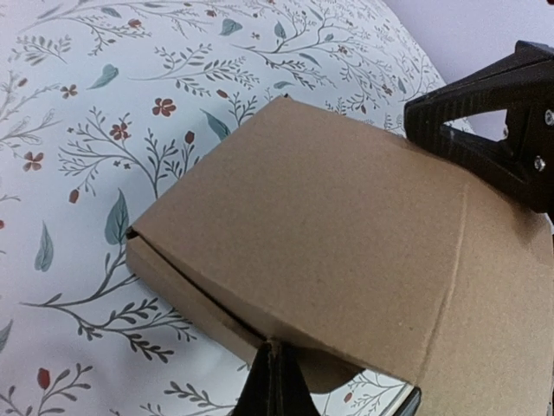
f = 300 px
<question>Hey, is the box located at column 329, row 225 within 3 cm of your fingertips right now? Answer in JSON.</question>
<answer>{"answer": false}</answer>
